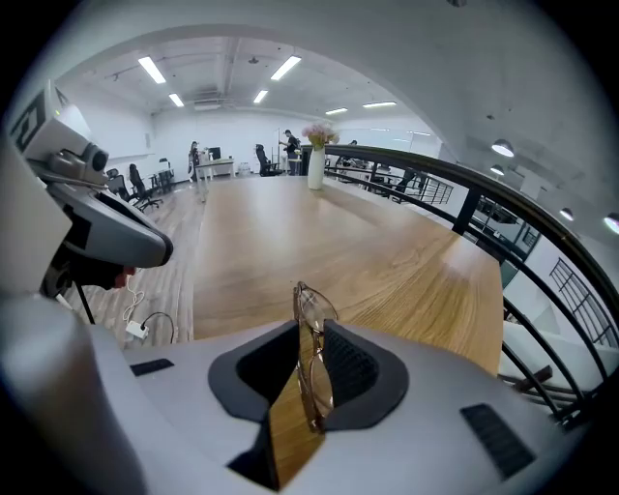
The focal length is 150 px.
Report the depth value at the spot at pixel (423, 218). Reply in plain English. The z-distance from the camera to the spot at pixel (423, 218) is 0.506 m.
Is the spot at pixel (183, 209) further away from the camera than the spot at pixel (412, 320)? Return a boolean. true
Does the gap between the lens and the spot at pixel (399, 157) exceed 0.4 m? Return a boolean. true
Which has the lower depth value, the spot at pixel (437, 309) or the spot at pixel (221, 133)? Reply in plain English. Of the spot at pixel (221, 133) and the spot at pixel (437, 309), the one nearer the lens is the spot at pixel (437, 309).
